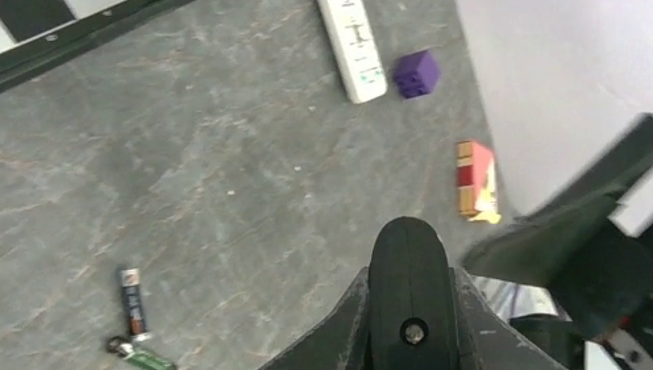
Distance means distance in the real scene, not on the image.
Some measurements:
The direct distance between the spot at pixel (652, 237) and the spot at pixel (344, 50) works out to 12.7in.
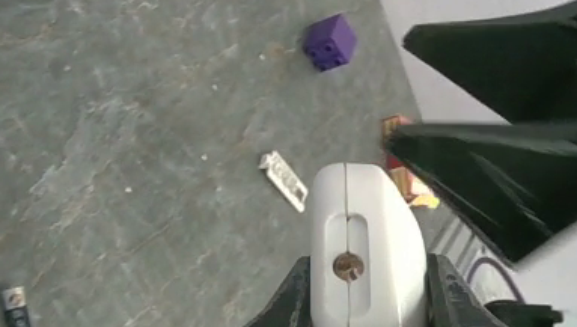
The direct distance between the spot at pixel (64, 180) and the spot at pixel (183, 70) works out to 5.1in.
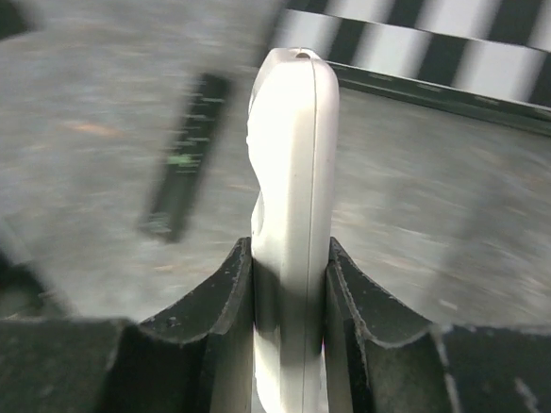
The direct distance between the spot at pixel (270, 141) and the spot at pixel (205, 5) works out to 13.4in.
